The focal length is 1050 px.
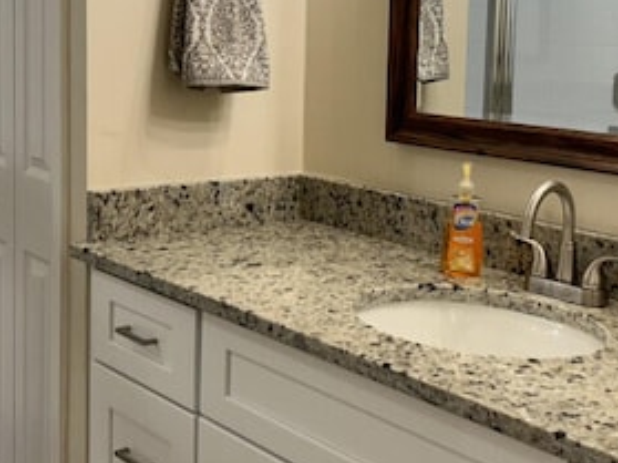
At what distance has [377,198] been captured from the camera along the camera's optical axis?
212 cm

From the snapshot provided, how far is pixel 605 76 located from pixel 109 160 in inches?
36.4

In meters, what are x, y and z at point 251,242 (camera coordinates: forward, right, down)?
(2.05, -0.11, 0.02)

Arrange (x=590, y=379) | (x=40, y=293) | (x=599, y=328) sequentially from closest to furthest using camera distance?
(x=590, y=379) < (x=599, y=328) < (x=40, y=293)

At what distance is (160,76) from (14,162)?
1.57ft

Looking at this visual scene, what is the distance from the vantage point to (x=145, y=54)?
6.61 ft

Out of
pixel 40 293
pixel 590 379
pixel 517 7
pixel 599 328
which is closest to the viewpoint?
pixel 590 379

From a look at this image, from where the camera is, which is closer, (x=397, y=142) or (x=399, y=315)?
(x=399, y=315)

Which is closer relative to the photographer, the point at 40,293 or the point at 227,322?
the point at 227,322

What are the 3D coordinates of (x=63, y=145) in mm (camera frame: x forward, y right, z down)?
(2029, -476, -168)

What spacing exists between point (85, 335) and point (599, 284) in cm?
98

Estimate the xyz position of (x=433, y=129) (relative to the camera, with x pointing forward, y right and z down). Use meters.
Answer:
(2.01, 0.24, -0.20)

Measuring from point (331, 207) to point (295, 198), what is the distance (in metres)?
0.11

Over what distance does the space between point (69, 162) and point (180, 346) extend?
1.58 feet

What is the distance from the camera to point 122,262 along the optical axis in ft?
6.16

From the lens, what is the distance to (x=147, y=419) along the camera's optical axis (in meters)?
1.88

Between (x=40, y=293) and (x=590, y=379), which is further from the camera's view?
(x=40, y=293)

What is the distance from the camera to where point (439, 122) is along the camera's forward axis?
6.56ft

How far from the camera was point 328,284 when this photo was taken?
175 centimetres

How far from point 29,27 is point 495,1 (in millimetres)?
984

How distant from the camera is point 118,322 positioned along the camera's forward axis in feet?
6.38

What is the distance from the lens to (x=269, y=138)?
2.26m

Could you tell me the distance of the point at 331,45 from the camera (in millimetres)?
2209
